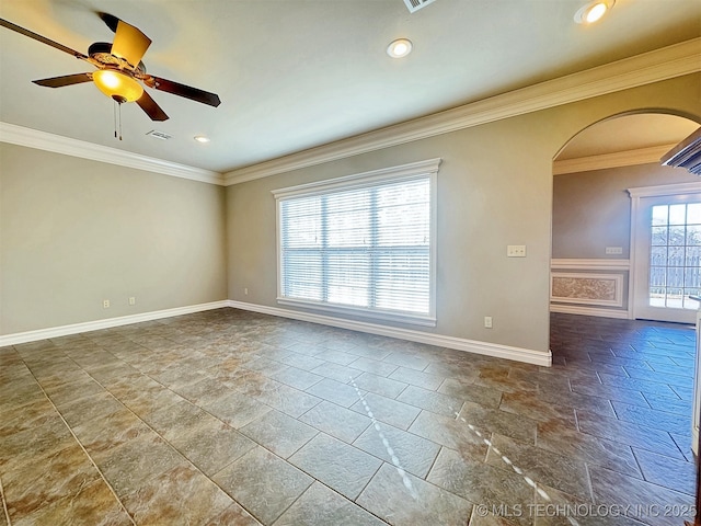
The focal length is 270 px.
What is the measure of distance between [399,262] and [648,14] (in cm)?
288

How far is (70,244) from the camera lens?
13.1 ft

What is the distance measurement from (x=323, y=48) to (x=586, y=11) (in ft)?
6.07

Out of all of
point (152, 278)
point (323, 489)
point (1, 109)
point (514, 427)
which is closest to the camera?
point (323, 489)

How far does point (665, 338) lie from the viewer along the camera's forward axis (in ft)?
12.1

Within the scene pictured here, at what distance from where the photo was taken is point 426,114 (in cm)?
329

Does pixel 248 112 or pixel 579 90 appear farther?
pixel 248 112

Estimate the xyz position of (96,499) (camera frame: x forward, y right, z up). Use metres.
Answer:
(1.34, -1.25, -1.16)

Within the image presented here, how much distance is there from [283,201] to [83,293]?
3336 mm

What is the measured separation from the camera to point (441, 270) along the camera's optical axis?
340 cm

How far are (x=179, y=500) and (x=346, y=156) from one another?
4.02 m

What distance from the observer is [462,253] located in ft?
10.7

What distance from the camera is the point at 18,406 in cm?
215

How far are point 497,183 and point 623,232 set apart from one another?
3613mm

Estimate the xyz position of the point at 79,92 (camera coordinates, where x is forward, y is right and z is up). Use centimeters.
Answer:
(276, -275, 173)

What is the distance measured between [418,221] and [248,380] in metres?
2.68

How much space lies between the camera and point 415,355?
10.3 feet

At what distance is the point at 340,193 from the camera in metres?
4.27

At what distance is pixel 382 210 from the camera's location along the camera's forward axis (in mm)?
3869

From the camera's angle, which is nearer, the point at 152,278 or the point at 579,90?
the point at 579,90

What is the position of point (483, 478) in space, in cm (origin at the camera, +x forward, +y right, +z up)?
(144, 71, -114)

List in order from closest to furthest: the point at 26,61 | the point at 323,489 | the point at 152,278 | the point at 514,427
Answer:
1. the point at 323,489
2. the point at 514,427
3. the point at 26,61
4. the point at 152,278

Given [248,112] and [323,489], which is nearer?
[323,489]
